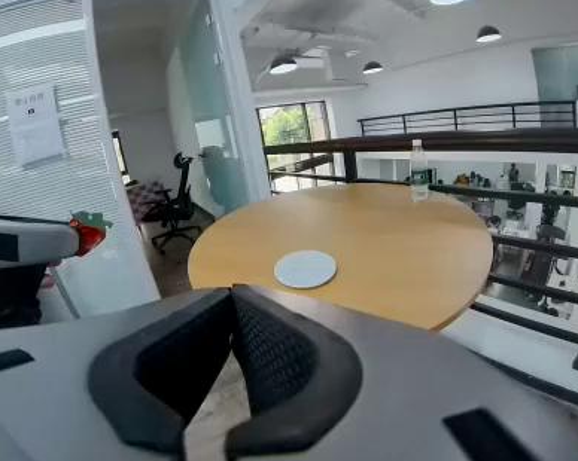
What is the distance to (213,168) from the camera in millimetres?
2145

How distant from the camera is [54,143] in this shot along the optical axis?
80.5 cm

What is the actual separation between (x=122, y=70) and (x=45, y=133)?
333.6 cm

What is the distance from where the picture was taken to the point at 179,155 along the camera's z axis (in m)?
2.259

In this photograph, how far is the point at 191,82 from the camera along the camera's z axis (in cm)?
185.0

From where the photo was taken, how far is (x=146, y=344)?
2.29 inches

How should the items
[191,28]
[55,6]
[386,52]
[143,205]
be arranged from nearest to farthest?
1. [55,6]
2. [191,28]
3. [143,205]
4. [386,52]

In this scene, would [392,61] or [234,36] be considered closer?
[234,36]

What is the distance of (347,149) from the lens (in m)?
1.232

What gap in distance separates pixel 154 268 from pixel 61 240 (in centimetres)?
241.1

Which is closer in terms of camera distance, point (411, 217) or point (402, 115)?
point (411, 217)

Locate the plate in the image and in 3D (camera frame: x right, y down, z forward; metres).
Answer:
(304, 268), at (0.041, 0.098, 0.603)

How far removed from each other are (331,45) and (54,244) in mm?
5361

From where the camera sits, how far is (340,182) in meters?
1.395

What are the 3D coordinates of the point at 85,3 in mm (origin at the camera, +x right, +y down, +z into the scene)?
(-1238, -1393, 565)

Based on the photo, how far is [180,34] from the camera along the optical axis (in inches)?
64.06

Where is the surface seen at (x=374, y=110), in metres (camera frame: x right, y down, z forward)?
(2.744, -3.443, 6.166)

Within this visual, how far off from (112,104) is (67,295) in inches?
142.35
